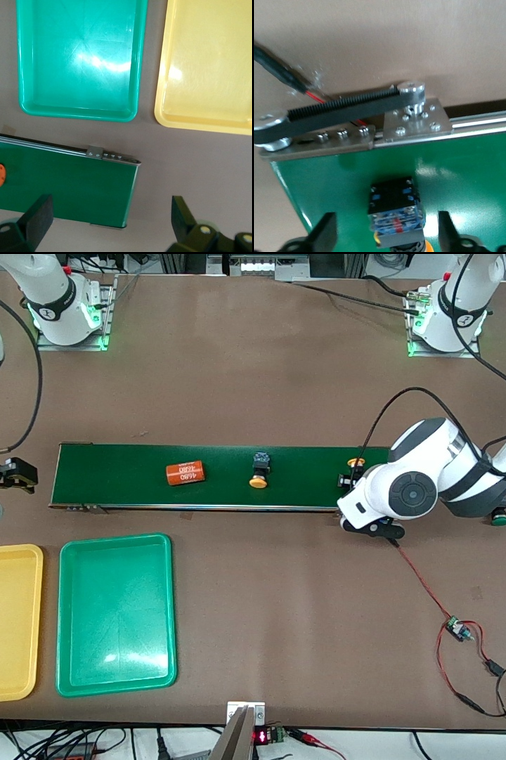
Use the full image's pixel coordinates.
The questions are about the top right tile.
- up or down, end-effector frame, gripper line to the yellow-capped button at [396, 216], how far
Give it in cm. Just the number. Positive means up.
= +1.2
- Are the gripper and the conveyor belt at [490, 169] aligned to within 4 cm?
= no
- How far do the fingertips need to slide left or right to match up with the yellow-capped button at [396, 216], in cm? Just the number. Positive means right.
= +0.7
